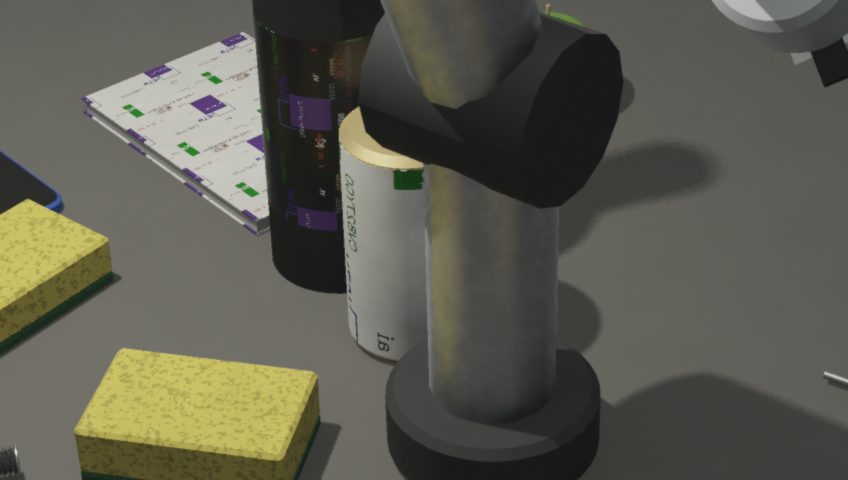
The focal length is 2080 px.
Question: the sponge at (x=197, y=420) or the point at (x=774, y=234) nearer to camera
Answer in a sentence.
Answer: The sponge at (x=197, y=420) is closer.

Question: Determine whether the point at (x=12, y=63) is located at a distance greater than 800 mm from the camera. (yes/no)
Answer: yes

Question: Which is more close to camera, the point at (x=43, y=194) or the point at (x=288, y=390)? Tell me briefly.
Answer: Looks like the point at (x=288, y=390).

Question: Please determine whether the point at (x=701, y=475) is closer to the camera than the point at (x=156, y=150). (yes/no)
Answer: yes

Question: Depth of the point at (x=316, y=211) from the viewer? Tell me briefly.
Answer: Close to 1056 mm.

Question: Tell me how far it is between the point at (x=774, y=234) and the point at (x=43, y=194). Answer in a sentence.
Answer: They're about 401 mm apart.

